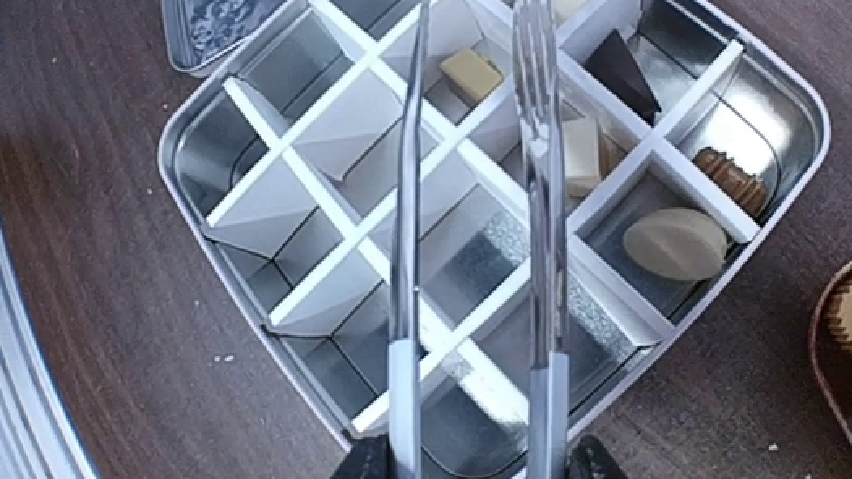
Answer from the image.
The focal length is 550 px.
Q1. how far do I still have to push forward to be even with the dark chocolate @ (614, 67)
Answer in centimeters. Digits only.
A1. 12.9

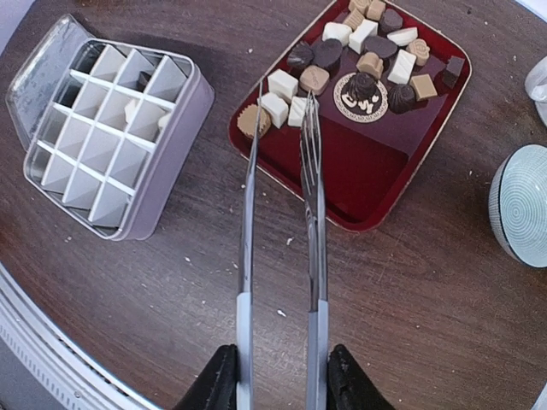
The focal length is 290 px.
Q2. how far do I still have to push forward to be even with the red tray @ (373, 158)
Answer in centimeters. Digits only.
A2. 19.4

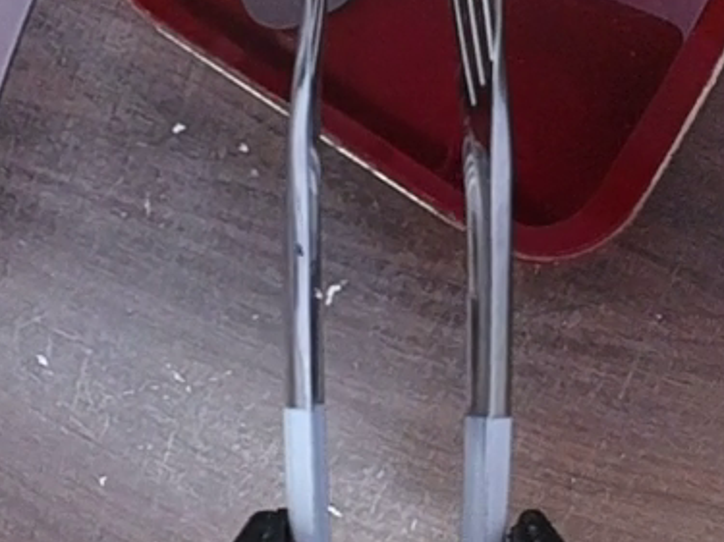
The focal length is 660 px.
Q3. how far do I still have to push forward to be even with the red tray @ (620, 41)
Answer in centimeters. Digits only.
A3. 12.1

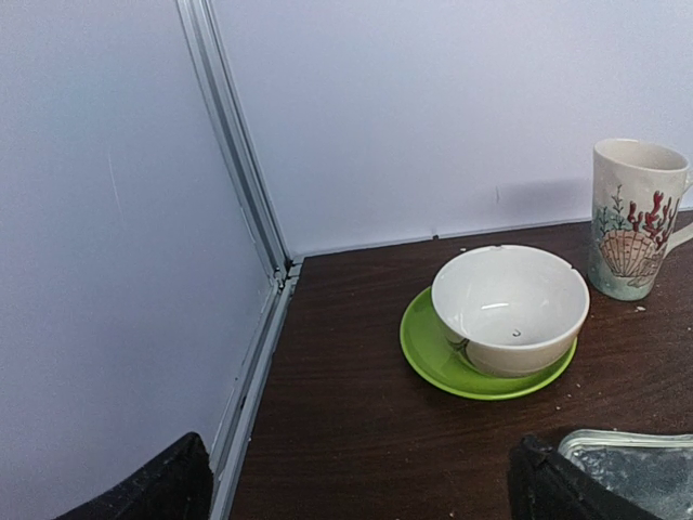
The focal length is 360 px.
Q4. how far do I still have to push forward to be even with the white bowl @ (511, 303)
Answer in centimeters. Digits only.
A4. 19.1

